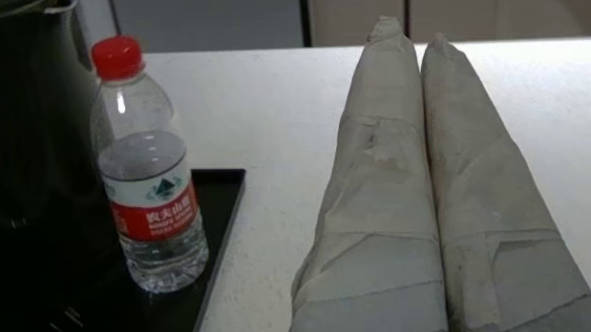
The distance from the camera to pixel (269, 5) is 193.4 centimetres.
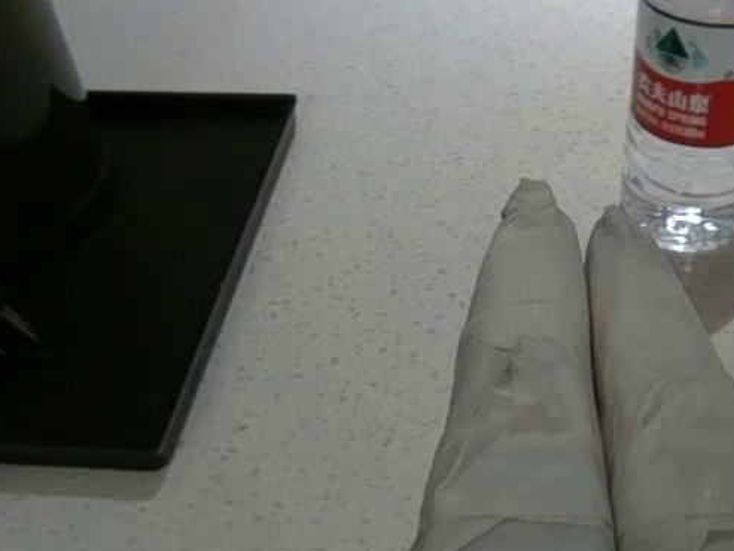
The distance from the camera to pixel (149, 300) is 44.0 centimetres.
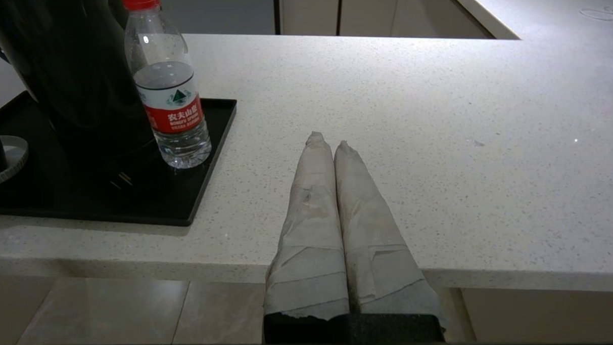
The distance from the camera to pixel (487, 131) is 49.2 centimetres.
